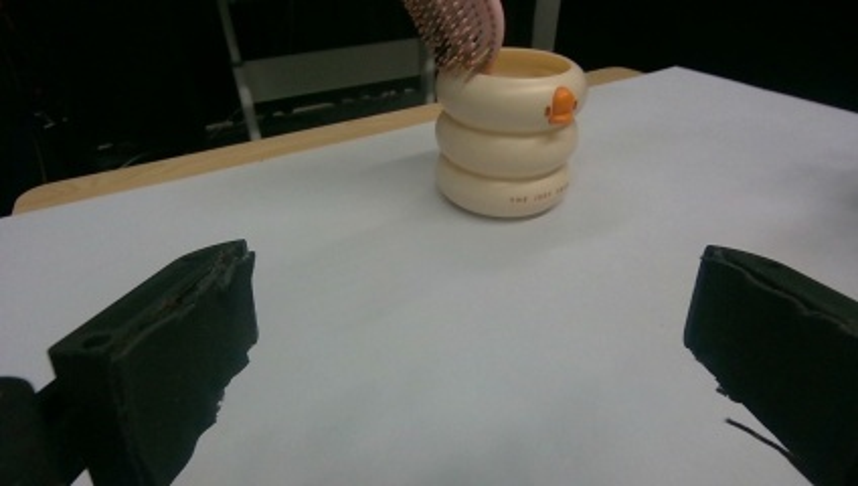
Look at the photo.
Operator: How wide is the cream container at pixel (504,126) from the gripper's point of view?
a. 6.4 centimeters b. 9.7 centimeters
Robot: b
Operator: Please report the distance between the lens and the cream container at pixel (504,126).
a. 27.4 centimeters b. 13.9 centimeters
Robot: a
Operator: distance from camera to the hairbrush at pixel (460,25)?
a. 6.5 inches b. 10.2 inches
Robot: b
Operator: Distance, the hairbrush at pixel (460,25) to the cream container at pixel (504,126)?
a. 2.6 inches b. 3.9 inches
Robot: a
